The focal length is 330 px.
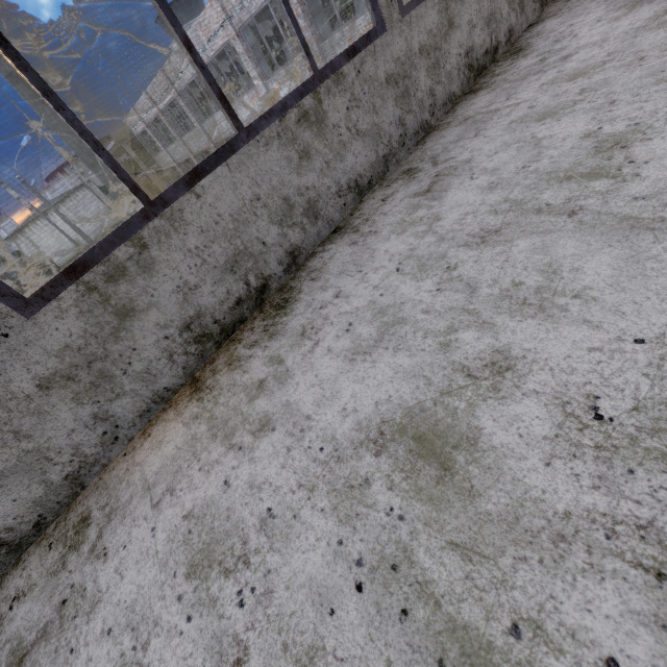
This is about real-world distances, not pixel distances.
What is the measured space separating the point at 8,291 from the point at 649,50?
12.4ft

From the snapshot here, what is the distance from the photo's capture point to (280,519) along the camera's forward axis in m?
1.16

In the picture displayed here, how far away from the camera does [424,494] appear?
0.99 metres

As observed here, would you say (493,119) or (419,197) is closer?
(419,197)

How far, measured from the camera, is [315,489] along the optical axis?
117 cm

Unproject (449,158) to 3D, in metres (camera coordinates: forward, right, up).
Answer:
(2.41, 0.84, 1.26)

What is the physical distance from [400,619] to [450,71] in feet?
12.8

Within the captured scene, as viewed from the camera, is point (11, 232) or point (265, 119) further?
point (11, 232)

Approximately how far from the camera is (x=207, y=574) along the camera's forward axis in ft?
3.78

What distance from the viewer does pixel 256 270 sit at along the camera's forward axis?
223cm

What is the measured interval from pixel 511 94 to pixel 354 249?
75.1 inches

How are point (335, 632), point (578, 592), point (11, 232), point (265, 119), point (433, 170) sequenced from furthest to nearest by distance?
point (11, 232)
point (433, 170)
point (265, 119)
point (335, 632)
point (578, 592)

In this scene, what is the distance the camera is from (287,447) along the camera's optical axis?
1.36 metres

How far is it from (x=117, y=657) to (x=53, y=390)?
118 centimetres

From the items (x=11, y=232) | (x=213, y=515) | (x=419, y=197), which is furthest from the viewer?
(x=11, y=232)

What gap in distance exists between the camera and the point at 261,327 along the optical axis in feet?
6.89

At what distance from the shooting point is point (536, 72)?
2.70 m

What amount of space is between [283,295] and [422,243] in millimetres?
946

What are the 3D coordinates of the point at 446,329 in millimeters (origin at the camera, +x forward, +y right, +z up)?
(1365, 463, 15)

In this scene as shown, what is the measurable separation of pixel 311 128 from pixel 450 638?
102 inches

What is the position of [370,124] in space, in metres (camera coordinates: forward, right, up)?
(2.58, 0.29, 1.61)

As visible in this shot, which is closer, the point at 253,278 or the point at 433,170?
the point at 253,278

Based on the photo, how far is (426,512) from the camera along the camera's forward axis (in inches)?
37.6
